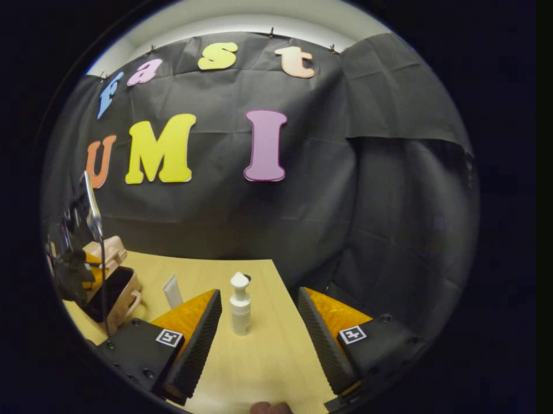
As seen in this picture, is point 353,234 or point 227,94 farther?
point 353,234

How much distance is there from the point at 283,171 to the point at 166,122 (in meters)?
0.549

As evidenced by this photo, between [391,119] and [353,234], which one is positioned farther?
[353,234]

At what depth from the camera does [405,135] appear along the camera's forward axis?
1.955 ft

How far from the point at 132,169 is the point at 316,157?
797 millimetres

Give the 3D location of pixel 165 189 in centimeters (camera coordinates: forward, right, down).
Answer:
(67.3, -44.8, -9.3)

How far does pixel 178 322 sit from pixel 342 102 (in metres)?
1.077

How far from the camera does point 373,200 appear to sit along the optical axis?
77.0 centimetres

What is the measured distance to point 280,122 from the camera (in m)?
0.705

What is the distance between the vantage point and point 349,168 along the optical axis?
0.834m

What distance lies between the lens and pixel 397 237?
651mm

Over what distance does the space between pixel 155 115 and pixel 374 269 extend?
1.232 meters

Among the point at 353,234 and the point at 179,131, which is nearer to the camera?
the point at 179,131

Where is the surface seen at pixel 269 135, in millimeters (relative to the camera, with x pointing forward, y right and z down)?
(707, -20, -323)

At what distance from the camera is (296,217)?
81.4cm

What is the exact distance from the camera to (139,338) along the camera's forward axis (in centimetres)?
4.8

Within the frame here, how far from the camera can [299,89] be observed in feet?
2.283
